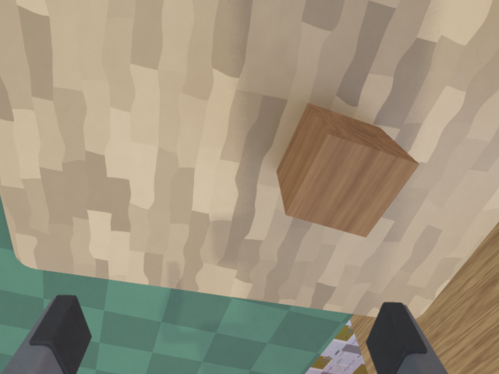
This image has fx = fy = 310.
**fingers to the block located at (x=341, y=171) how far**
The block located at (x=341, y=171) is 9.3 centimetres away.

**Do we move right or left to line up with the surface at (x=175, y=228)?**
It's left for the surface at (x=175, y=228).

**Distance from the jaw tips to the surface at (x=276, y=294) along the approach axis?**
Estimated 12.1 centimetres.

